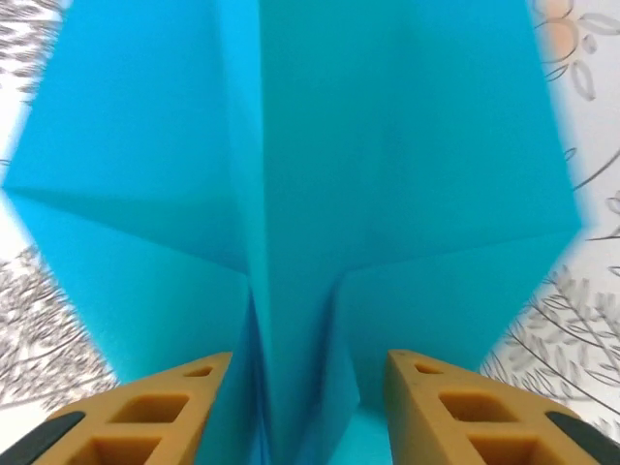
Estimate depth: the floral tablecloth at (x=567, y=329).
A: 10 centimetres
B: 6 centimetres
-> A: 10 centimetres
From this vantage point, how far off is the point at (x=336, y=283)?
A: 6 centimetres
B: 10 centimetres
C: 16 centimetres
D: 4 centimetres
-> B: 10 centimetres
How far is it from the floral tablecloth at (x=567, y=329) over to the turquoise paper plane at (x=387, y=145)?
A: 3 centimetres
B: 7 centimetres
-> B: 7 centimetres
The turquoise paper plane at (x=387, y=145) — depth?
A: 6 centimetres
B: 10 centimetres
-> B: 10 centimetres
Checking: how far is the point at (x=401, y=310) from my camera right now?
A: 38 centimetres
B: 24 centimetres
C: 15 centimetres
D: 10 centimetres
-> D: 10 centimetres
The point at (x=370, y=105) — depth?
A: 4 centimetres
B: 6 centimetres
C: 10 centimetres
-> C: 10 centimetres
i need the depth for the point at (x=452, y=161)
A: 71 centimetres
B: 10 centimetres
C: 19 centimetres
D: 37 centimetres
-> B: 10 centimetres
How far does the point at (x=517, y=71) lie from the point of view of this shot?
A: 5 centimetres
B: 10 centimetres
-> B: 10 centimetres
